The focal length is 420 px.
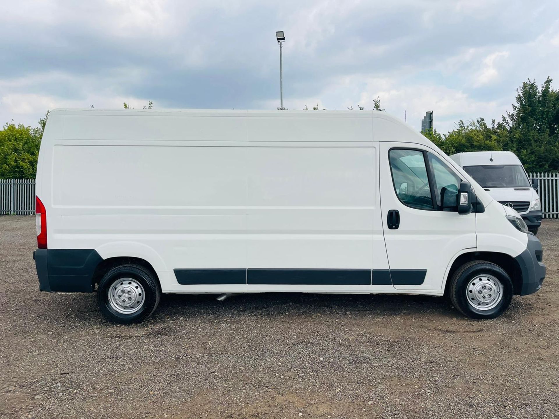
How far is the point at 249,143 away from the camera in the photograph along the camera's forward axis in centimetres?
483

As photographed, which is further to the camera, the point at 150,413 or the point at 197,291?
the point at 197,291

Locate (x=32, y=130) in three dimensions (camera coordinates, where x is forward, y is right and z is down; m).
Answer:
(28.67, -16.88, -5.42)

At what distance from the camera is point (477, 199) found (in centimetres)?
475

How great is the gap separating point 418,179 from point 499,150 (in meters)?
17.8

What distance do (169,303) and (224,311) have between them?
0.86 meters

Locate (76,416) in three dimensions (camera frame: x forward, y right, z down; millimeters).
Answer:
(3057, -1476, 1508)

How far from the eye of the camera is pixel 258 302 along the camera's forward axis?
567cm

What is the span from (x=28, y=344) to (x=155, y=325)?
1.29 meters

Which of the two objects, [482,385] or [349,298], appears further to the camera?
[349,298]

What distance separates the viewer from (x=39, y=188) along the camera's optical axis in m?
4.73

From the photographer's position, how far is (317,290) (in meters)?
4.91

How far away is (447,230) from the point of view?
15.7 ft

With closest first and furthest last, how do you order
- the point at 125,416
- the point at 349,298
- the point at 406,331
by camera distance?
the point at 125,416 < the point at 406,331 < the point at 349,298

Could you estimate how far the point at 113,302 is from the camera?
16.2ft

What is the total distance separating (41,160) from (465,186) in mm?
4748

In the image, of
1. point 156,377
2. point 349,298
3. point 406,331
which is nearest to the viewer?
point 156,377

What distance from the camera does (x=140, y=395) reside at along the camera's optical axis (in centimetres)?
335

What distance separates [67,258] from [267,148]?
103 inches

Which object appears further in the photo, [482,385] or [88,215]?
[88,215]

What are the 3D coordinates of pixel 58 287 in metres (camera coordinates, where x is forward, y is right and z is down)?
(4.82, -2.53, 0.89)

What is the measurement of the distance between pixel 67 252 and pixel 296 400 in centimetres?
313

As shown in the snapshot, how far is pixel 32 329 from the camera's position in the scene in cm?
486
